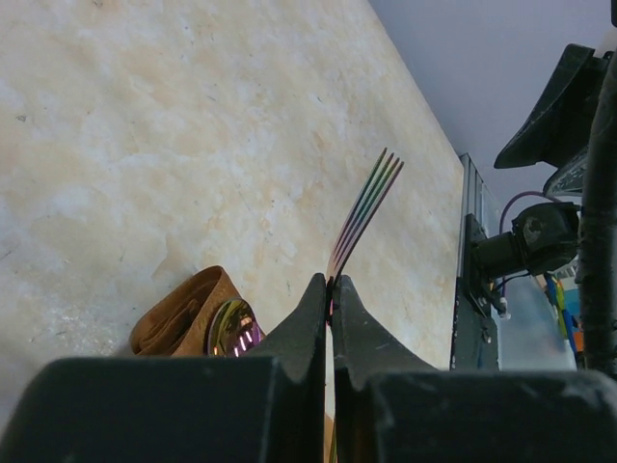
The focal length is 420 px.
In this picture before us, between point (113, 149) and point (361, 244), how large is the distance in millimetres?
232

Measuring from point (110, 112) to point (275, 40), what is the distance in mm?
221

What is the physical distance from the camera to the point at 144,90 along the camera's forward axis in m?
0.26

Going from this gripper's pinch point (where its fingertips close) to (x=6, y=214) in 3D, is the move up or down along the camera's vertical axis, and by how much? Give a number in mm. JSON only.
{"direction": "up", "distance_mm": 26}

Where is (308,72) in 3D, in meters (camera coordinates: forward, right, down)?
(0.431, 0.001, -0.164)

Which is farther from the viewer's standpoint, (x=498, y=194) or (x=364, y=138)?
(x=498, y=194)

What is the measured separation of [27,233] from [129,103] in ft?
0.33

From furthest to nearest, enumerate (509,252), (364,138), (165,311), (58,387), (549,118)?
(509,252) > (364,138) > (549,118) > (165,311) > (58,387)

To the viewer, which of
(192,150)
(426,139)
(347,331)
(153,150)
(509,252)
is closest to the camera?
(347,331)

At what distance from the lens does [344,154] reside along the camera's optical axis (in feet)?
1.41

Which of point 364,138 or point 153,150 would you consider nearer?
point 153,150

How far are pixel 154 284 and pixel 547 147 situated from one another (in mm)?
350

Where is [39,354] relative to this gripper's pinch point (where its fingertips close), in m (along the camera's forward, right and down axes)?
(0.019, -0.114, 0.029)

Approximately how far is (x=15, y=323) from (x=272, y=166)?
0.20 meters

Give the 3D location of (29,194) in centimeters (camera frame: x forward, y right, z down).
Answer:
(18.6, -12.1, -1.6)

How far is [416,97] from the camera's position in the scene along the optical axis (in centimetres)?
71.5

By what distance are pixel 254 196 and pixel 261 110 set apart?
0.09 m

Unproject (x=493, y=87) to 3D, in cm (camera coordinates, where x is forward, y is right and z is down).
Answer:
(76.5, 35.0, -27.3)

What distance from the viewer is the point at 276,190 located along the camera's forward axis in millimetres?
322

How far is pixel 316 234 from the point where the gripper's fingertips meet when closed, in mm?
192

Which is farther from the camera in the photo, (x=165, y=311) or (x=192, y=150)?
(x=192, y=150)

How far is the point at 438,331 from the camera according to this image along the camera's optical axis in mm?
458

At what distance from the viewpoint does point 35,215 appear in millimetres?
185

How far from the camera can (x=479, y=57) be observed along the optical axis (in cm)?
74.2

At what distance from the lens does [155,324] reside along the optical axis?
0.20 meters

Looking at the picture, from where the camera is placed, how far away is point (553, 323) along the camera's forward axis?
3.076 feet

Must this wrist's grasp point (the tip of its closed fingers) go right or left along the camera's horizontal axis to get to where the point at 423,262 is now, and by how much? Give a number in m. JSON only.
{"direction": "right", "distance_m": 0.130}
